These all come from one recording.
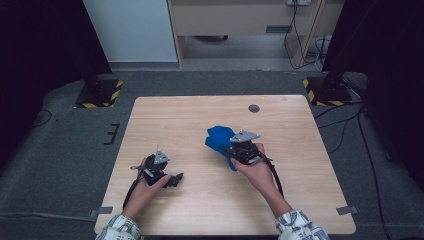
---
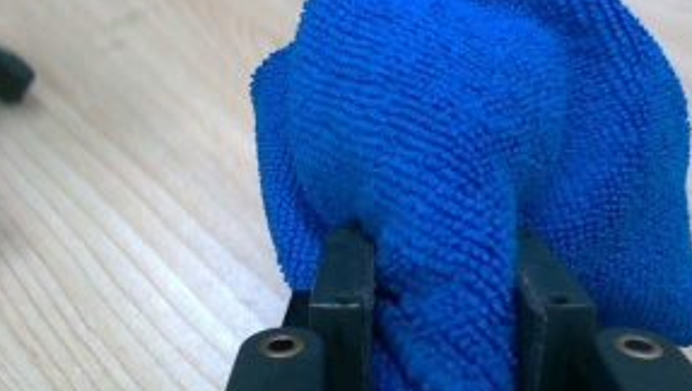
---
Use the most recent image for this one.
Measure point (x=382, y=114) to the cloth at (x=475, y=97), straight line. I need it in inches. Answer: Close to 0.7 in.
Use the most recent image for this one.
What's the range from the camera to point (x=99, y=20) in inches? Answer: The camera is 12.6 in from point (x=99, y=20).
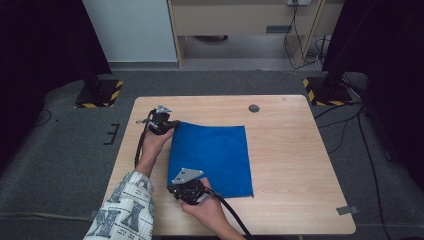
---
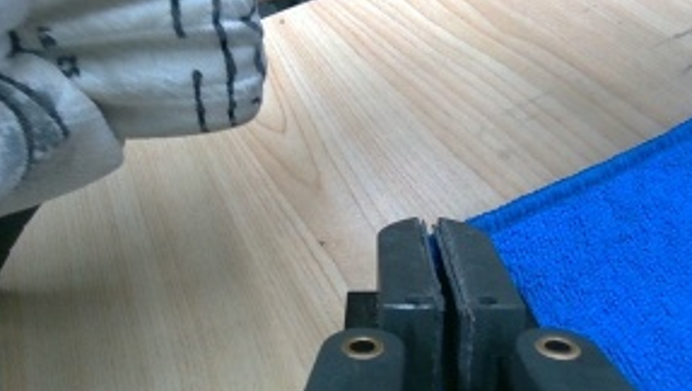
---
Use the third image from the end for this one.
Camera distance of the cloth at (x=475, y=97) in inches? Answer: That's 3.6 in.
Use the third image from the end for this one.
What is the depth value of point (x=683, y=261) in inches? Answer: Approximately 4.4 in.
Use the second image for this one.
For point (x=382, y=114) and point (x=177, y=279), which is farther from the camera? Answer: My answer is point (x=177, y=279).
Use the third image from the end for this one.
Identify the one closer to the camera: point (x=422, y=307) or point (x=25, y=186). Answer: It's point (x=422, y=307).
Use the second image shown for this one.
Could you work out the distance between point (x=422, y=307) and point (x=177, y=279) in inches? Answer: My estimate is 5.6 in.
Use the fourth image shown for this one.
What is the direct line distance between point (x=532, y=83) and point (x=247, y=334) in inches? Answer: Looks like 6.2 in.
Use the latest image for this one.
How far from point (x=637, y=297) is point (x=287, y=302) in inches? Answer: roughly 4.4 in
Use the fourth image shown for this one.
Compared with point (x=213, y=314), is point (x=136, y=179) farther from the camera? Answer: yes
